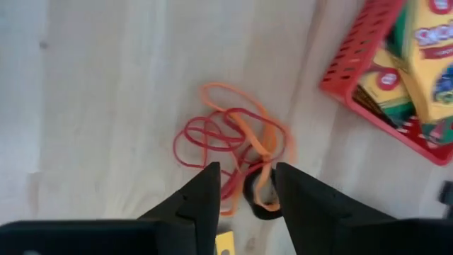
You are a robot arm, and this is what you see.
Input: If the yellow packet at (429, 53) swapped spots with whatever lies at the centre of the frame, would the centre item head right or left?
(A) right (B) left
Output: (A)
Input: Scanning sideways across the image, starting from which edge, left or right, would the yellow packet at (429, 53) turn up later?
(A) right (B) left
Output: (B)
Input: After a vertical flip of this frame, where would the red tray at (378, 15) appear: left or right?
(A) right (B) left
Output: (A)
